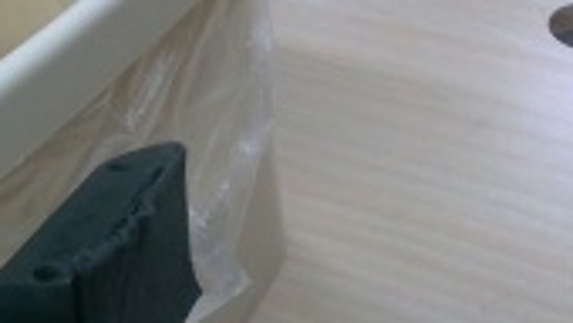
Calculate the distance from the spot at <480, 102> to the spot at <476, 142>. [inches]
1.1 inches
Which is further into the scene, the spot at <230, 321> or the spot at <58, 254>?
the spot at <230, 321>
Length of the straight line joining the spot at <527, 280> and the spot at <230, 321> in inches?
4.3 inches
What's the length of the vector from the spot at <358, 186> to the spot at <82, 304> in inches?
9.8 inches
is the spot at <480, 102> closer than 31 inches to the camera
yes
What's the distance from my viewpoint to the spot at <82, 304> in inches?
2.7 inches
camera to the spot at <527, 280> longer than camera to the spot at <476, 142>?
no
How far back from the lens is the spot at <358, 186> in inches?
12.3 inches
